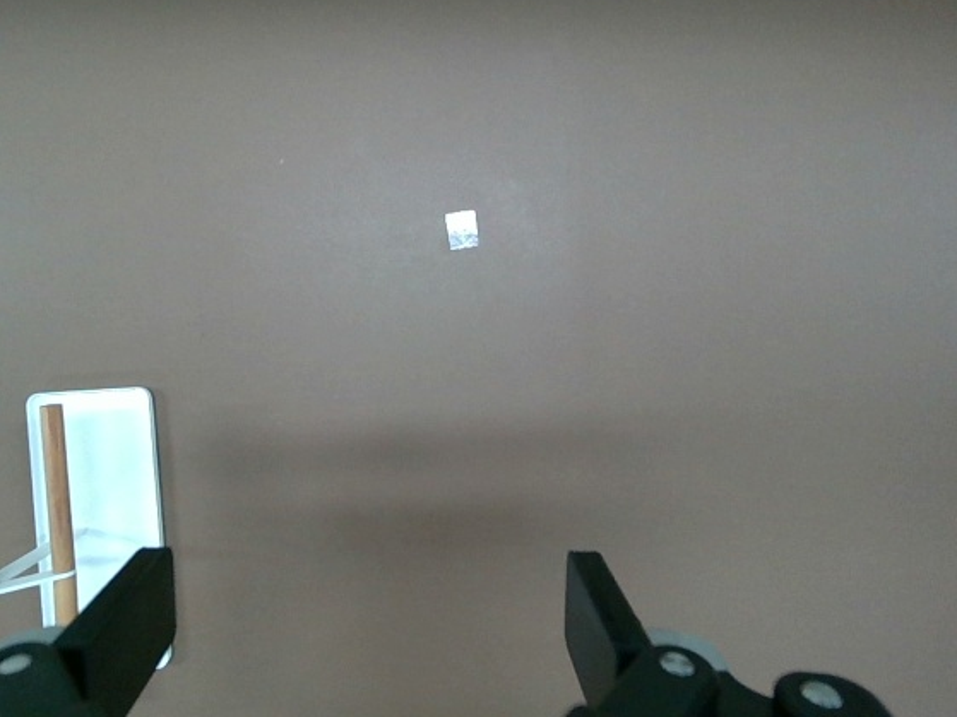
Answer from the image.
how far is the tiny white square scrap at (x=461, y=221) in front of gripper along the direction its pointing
40.1 centimetres.
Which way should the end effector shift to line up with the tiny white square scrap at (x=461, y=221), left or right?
Right.
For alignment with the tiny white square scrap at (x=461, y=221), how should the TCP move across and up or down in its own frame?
4.9 centimetres right / 10.4 centimetres up.
